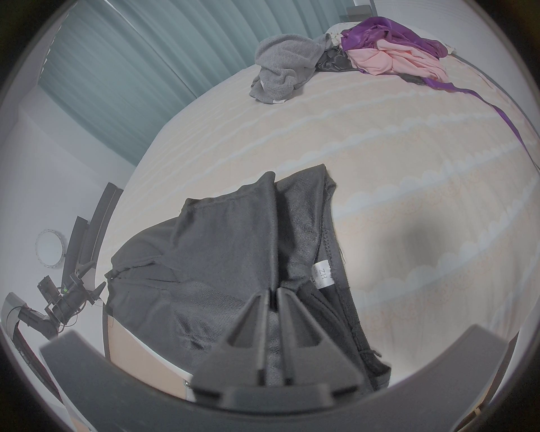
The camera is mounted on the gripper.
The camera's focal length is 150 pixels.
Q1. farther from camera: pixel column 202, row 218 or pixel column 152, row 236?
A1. pixel column 152, row 236

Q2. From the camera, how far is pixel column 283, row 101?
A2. around 24.5 cm

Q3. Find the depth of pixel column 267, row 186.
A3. around 13.8 cm

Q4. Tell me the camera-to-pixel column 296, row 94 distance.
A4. around 24.4 cm

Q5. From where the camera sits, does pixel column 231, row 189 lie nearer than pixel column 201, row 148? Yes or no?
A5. yes

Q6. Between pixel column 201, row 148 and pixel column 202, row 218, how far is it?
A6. around 22.1 cm

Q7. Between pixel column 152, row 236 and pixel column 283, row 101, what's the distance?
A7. around 35.6 cm

